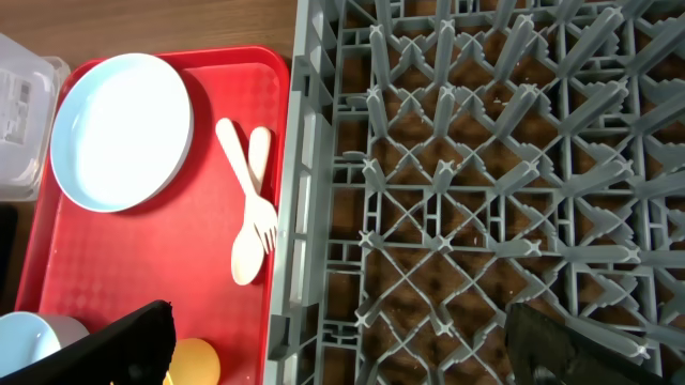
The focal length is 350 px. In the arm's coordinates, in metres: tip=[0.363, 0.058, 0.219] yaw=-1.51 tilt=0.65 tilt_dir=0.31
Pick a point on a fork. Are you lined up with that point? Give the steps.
Fork: pixel (260, 210)
Going straight down, the gripper lands at: (385, 279)
Error right in the image ≈ -0.117 m
Error up in the image ≈ 0.063 m
Image right, in the arm's axes = (cos(yaw), sin(yaw)) = (cos(-1.51), sin(-1.51)) = (0.061, -0.998)
Image up, in the arm's axes = (-sin(yaw), cos(yaw)) = (0.998, 0.061)
Move = error right * image right + error up * image up = -0.117 * (0.061, -0.998) + 0.063 * (0.998, 0.061) = (0.056, 0.121) m
Goal = tip + move = (0.363, 0.058) + (0.056, 0.121) = (0.419, 0.179) m
Length of the move = sqrt(0.056^2 + 0.121^2) = 0.133 m
Lined up (within 0.02 m)? 0.133 >= 0.02, so no
